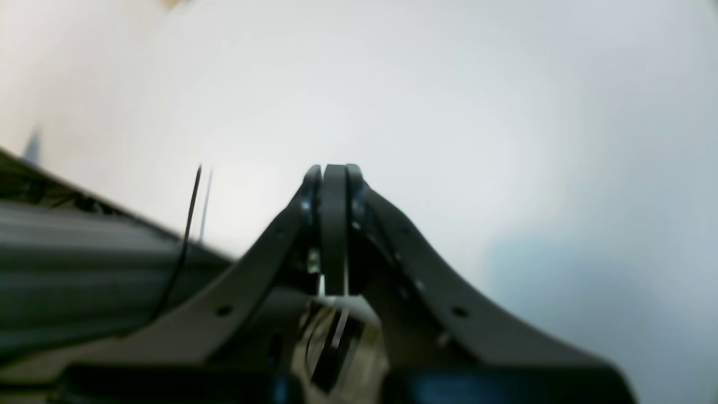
Prompt: Using depth, how far is point (396, 191) from point (283, 148)? Roughly is fine.
Response: Between point (396, 191) and point (283, 148), the distance is 8 cm.

Prompt: How far is point (283, 148) from me, looking through this camera? Roughly is fine.
Response: The estimated depth of point (283, 148) from the camera is 21 cm.

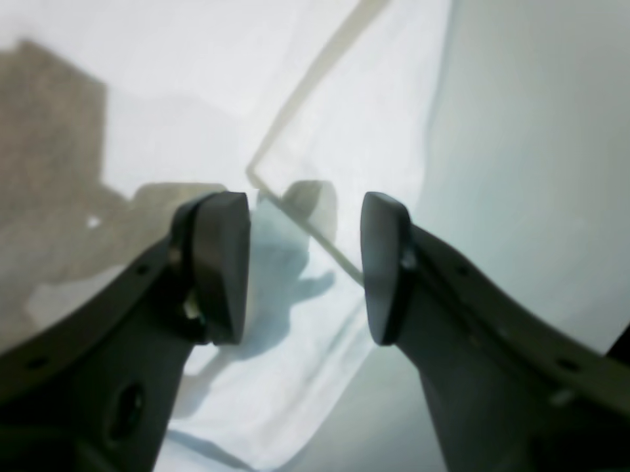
Prompt: Using depth, how far is point (20, 96) from point (556, 96)? Roughly is fine.
Response: Between point (20, 96) and point (556, 96), the distance is 24 cm.

Prompt: How far is point (441, 109) from me, looking through this camera? Roughly is fine.
Response: The estimated depth of point (441, 109) from the camera is 16 cm.

